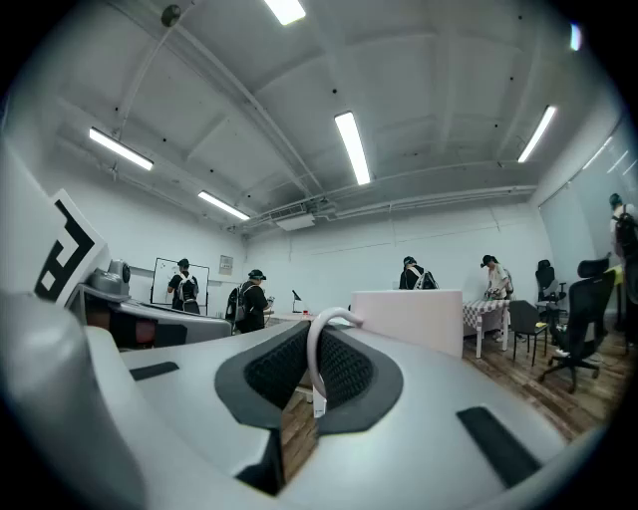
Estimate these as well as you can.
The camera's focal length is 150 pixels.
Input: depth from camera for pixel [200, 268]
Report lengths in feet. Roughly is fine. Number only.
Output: 10
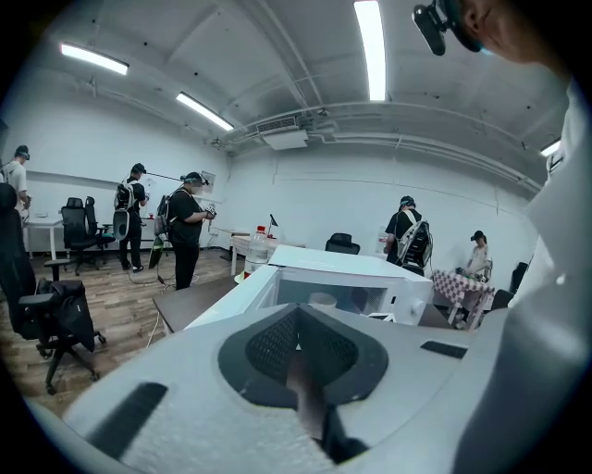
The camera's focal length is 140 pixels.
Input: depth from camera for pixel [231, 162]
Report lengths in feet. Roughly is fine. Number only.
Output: 13
